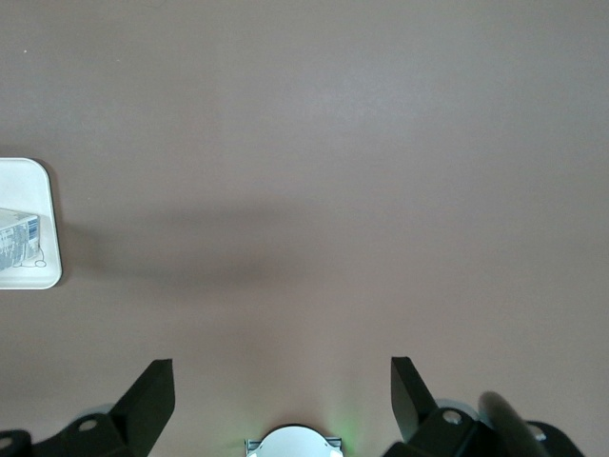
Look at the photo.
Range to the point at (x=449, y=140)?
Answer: It's roughly 59.1 centimeters from the lens.
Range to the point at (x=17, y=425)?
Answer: It's roughly 69.5 centimeters from the lens.
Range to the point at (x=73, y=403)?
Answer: It's roughly 68.8 centimeters from the lens.
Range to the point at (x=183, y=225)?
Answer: It's roughly 61.5 centimeters from the lens.
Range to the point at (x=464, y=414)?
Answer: It's roughly 10.6 centimeters from the lens.
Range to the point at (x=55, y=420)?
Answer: It's roughly 69.5 centimeters from the lens.
